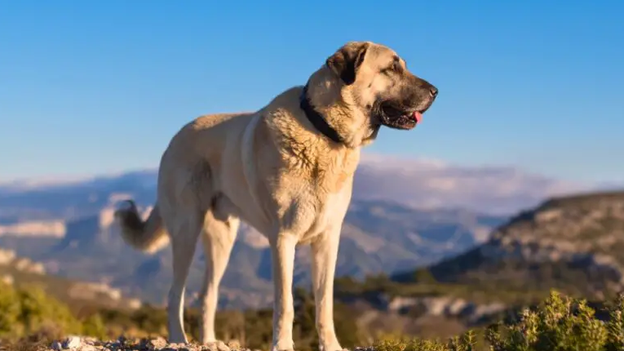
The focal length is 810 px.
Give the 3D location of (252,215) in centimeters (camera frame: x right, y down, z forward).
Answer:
(-59, 40, 817)

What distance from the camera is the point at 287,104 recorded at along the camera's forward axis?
24.8ft

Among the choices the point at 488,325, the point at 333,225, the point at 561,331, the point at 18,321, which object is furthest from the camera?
the point at 18,321

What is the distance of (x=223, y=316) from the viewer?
2140 centimetres

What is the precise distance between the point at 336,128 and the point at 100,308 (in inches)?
1337

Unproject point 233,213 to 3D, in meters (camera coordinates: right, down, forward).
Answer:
(-0.84, 0.41, 8.77)

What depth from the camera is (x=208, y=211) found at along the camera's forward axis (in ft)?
29.7

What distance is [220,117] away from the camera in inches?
367

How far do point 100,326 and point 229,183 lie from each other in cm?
1268

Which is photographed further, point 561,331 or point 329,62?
point 329,62

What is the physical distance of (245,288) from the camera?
219 ft

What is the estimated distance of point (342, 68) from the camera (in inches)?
280

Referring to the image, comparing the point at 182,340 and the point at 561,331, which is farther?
the point at 182,340

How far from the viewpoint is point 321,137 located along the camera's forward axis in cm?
725

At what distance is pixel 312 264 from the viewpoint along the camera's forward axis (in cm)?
780

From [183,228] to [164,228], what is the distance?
1064 millimetres

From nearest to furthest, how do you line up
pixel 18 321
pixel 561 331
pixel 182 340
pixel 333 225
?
pixel 561 331 → pixel 333 225 → pixel 182 340 → pixel 18 321

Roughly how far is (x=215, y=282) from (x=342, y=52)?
11.4ft

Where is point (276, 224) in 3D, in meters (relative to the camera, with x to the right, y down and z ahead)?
(-0.32, 0.44, 7.35)

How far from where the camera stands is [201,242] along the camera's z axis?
9359 mm

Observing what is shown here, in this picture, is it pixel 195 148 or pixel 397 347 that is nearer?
pixel 397 347

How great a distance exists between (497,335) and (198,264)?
5683 millimetres

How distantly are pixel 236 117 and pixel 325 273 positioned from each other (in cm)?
219
